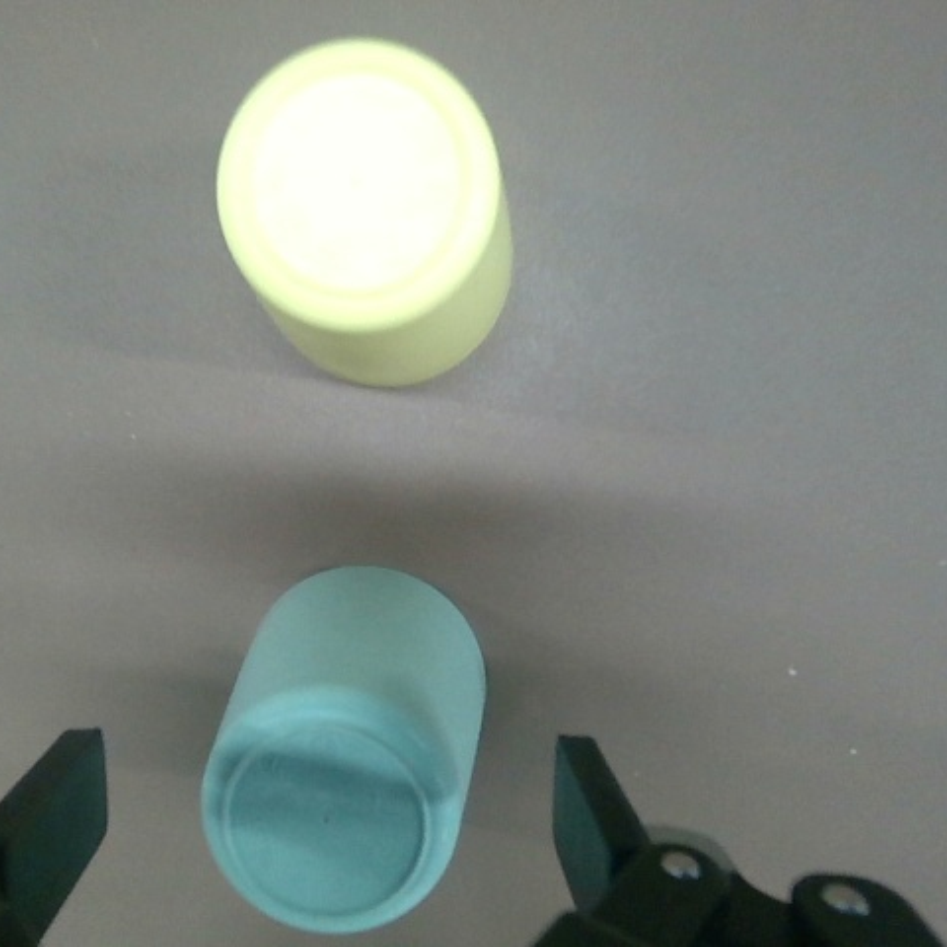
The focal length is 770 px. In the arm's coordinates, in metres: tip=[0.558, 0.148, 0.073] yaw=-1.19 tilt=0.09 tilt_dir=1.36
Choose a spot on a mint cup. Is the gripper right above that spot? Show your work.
Mint cup: pixel (365, 673)
Going straight down, the gripper lands at: (337, 754)
Gap right in the image ≈ 0.005 m
Gap up in the image ≈ 0.015 m
Image right, in the arm's axes = (cos(yaw), sin(yaw)) = (cos(-1.19), sin(-1.19)) = (0.372, -0.928)
Image up, in the arm's axes = (-sin(yaw), cos(yaw)) = (0.928, 0.372)
Move = gap right * image right + gap up * image up = 0.005 * (0.372, -0.928) + 0.015 * (0.928, 0.372) = (0.016, 0.001) m
Goal = tip + move = (0.558, 0.148) + (0.016, 0.001) = (0.574, 0.149) m
Length of the move = sqrt(0.016^2 + 0.001^2) = 0.016 m
Lined up (within 0.02 m)? 0.016 < 0.02, so yes
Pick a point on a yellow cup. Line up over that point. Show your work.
Yellow cup: pixel (365, 208)
Going straight down, the gripper lands at: (337, 754)
Gap right in the image ≈ 0.009 m
Gap up in the image ≈ 0.113 m
Image right, in the arm's axes = (cos(yaw), sin(yaw)) = (cos(-1.19), sin(-1.19)) = (0.372, -0.928)
Image up, in the arm's axes = (-sin(yaw), cos(yaw)) = (0.928, 0.372)
Move = gap right * image right + gap up * image up = 0.009 * (0.372, -0.928) + 0.113 * (0.928, 0.372) = (0.108, 0.034) m
Goal = tip + move = (0.558, 0.148) + (0.108, 0.034) = (0.666, 0.182) m
Length of the move = sqrt(0.108^2 + 0.034^2) = 0.113 m
Lined up to begin with (within 0.02 m)? 0.113 >= 0.02, so no
